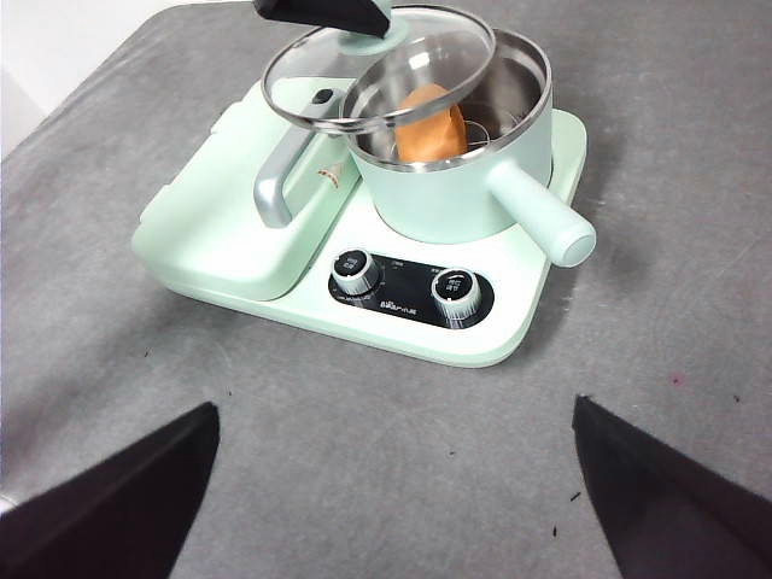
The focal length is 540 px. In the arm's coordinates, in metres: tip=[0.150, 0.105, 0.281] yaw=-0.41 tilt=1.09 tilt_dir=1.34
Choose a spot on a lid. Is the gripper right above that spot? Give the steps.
Lid: at (403, 66)
Spot straight below the gripper: below the picture
Offset right in the picture ≈ -0.028 m
Offset up in the picture ≈ 0.335 m
Picture right, in the arm's axes = (cos(yaw), sin(yaw)) = (cos(-0.41), sin(-0.41)) = (0.917, -0.399)
Picture up, in the arm's axes = (-sin(yaw), cos(yaw)) = (0.399, 0.917)
Move = offset right * picture right + offset up * picture up = -0.028 * (0.917, -0.399) + 0.335 * (0.399, 0.917) = (0.108, 0.318) m
New position = tip + move = (0.150, 0.105) + (0.108, 0.318) = (0.258, 0.423) m
Length of the move = sqrt(0.108^2 + 0.318^2) = 0.336 m
Lined up (within 0.02 m)? 0.336 >= 0.02, so no
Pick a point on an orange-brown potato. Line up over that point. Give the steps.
Orange-brown potato: at (436, 138)
Spot straight below the gripper: below the picture
Offset right in the picture ≈ -0.012 m
Offset up in the picture ≈ 0.277 m
Picture right, in the arm's axes = (cos(yaw), sin(yaw)) = (cos(-0.41), sin(-0.41)) = (0.917, -0.399)
Picture up, in the arm's axes = (-sin(yaw), cos(yaw)) = (0.399, 0.917)
Move = offset right * picture right + offset up * picture up = -0.012 * (0.917, -0.399) + 0.277 * (0.399, 0.917) = (0.100, 0.259) m
New position = tip + move = (0.150, 0.105) + (0.100, 0.259) = (0.250, 0.364) m
Length of the move = sqrt(0.100^2 + 0.259^2) = 0.278 m
Lined up already (within 0.02 m)? 0.278 >= 0.02, so no
